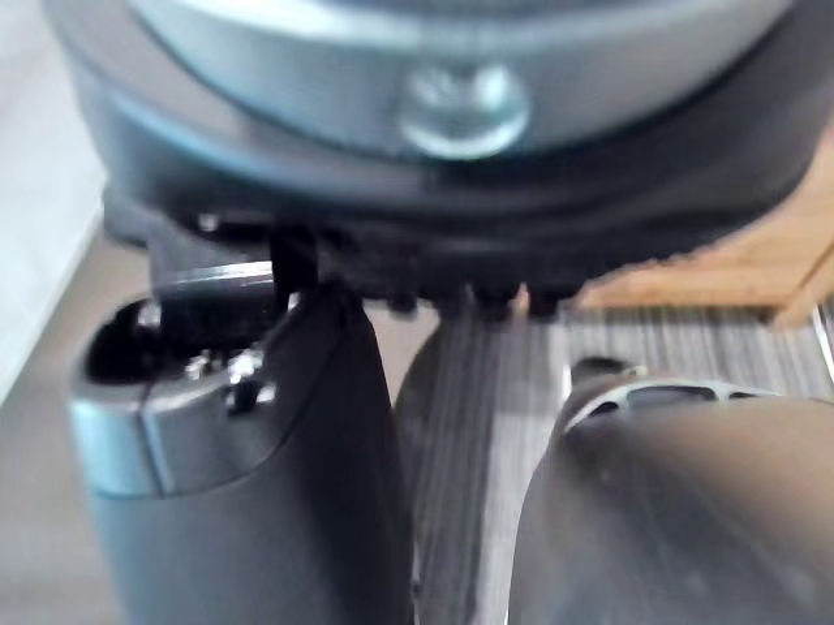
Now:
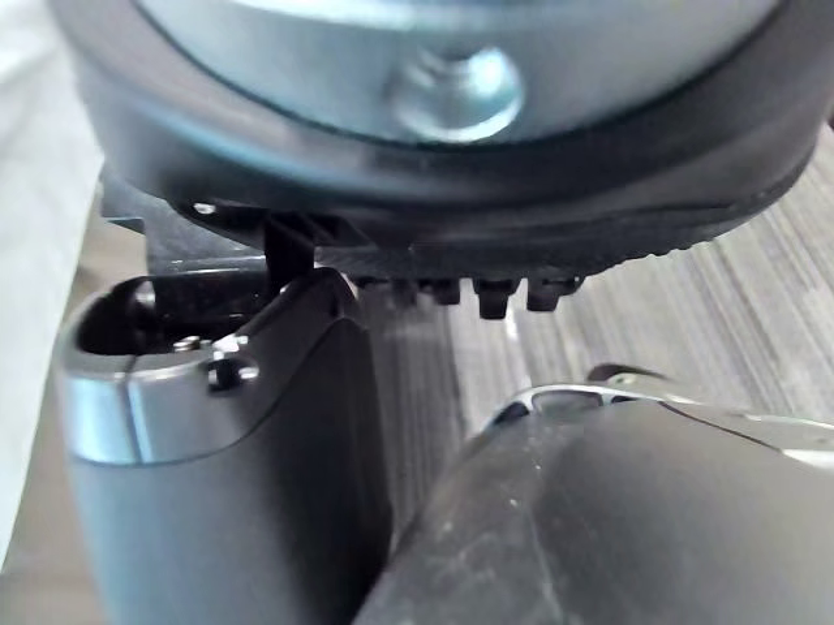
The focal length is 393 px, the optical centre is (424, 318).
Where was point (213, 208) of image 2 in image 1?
moved
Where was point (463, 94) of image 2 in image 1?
moved
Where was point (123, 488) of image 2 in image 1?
moved
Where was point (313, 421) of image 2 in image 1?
on the gripper
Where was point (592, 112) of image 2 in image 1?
moved
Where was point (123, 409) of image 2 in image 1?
moved
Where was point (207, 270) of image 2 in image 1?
moved
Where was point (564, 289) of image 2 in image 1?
on the gripper
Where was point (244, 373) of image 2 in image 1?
moved
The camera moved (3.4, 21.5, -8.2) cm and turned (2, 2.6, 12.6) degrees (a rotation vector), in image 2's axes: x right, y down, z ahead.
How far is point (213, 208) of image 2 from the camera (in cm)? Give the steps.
Match in image 1: it moved, so can't triangulate
Depth by eye ≈ 6.0 cm
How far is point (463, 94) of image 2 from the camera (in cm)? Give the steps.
Match in image 1: it moved, so can't triangulate
Depth by eye ≈ 4.7 cm
